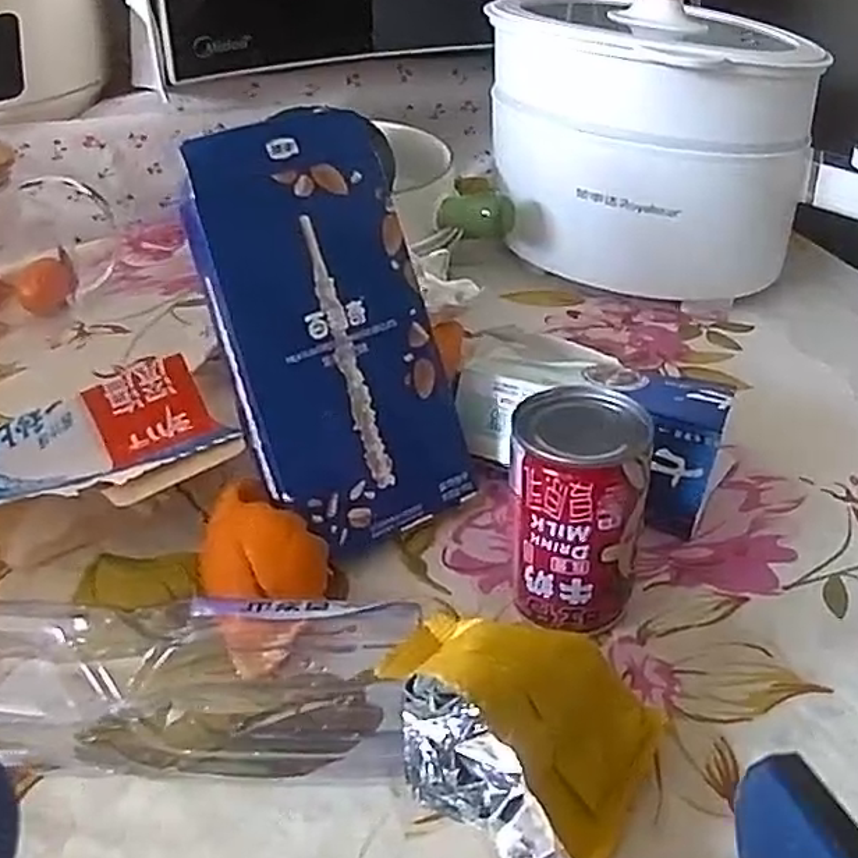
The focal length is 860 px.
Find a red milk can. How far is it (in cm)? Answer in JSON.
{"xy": [582, 510], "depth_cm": 28.8}
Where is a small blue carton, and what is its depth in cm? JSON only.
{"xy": [691, 468], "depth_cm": 34.7}
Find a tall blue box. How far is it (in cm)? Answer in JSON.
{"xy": [329, 329], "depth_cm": 33.8}
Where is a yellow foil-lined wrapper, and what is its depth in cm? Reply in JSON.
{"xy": [524, 747], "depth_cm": 23.0}
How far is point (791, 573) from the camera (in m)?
0.35
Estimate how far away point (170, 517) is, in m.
0.39
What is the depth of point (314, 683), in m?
0.27
